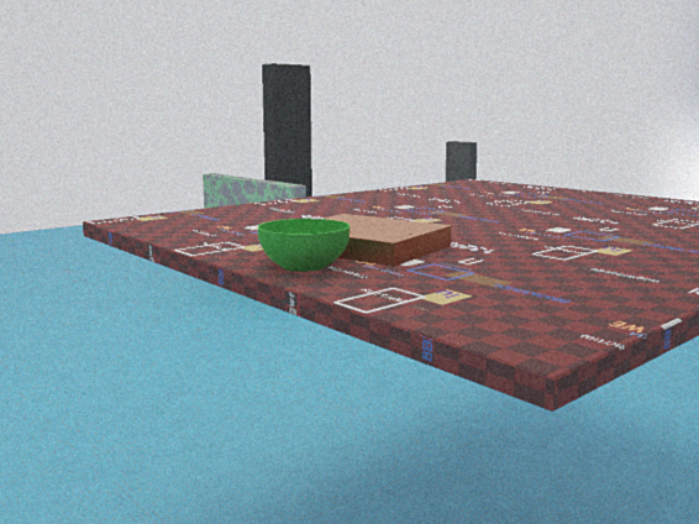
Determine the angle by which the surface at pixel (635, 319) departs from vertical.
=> 90 degrees.
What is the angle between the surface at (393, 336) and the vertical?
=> 0 degrees.
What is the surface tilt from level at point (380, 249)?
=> 90 degrees.
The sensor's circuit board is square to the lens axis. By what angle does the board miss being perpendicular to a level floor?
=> 13 degrees.
